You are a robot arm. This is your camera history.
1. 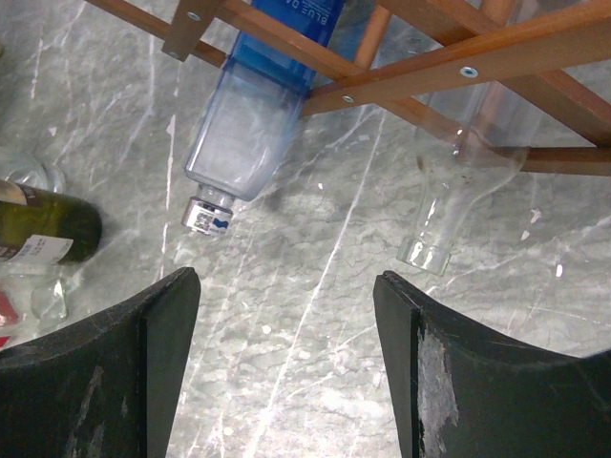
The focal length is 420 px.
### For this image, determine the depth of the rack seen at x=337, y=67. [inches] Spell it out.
Ten inches

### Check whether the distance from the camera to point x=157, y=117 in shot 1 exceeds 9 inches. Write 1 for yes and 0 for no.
1

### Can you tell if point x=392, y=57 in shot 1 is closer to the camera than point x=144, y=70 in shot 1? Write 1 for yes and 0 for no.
1

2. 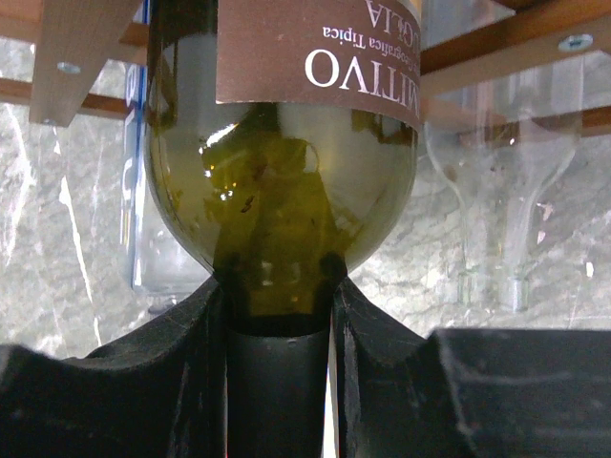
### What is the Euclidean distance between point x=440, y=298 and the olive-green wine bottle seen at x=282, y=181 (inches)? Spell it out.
Eight inches

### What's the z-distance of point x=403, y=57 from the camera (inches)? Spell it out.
Four inches

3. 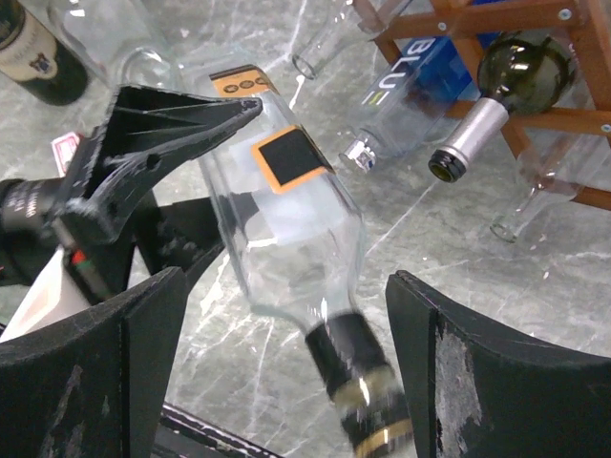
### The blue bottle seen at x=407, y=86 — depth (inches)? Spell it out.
Sixteen inches

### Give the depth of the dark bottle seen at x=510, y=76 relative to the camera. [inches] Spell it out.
Thirteen inches

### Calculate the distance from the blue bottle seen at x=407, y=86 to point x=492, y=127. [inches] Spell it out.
Four inches

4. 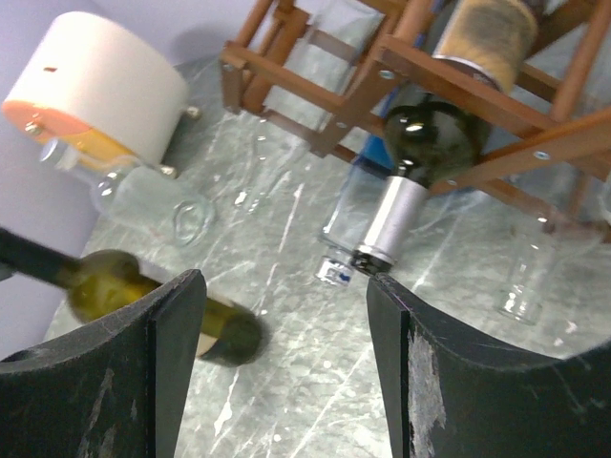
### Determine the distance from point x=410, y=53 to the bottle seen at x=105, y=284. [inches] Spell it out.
Eleven inches

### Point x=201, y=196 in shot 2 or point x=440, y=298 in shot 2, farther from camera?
Point x=440, y=298 in shot 2

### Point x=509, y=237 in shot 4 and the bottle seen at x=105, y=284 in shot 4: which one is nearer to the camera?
The bottle seen at x=105, y=284 in shot 4

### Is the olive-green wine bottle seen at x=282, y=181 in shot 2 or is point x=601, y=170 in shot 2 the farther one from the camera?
Point x=601, y=170 in shot 2

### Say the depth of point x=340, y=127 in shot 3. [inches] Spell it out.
Twenty inches

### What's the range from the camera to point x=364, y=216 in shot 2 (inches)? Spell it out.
Four inches

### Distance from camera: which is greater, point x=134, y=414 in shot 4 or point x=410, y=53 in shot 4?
Point x=410, y=53 in shot 4

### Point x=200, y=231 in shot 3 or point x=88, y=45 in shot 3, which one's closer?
Point x=200, y=231 in shot 3

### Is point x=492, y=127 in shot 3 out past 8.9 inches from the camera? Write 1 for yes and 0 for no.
1

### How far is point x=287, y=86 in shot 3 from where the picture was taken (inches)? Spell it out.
Twenty-one inches

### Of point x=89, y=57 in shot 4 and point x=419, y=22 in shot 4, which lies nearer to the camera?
Point x=419, y=22 in shot 4

